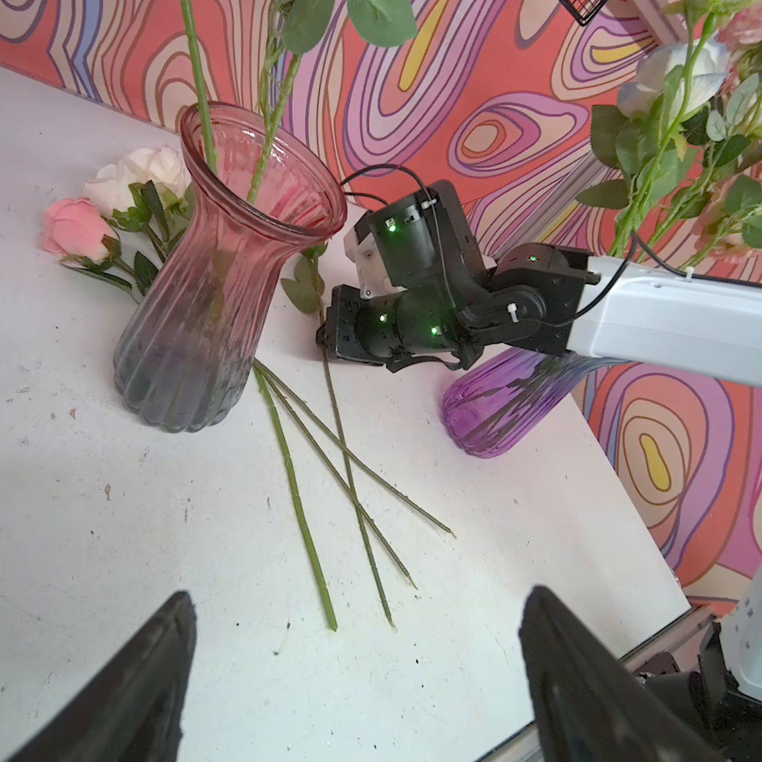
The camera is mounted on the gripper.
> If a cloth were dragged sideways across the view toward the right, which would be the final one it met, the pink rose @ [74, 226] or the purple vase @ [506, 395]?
the purple vase
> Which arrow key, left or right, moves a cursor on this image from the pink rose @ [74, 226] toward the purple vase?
right
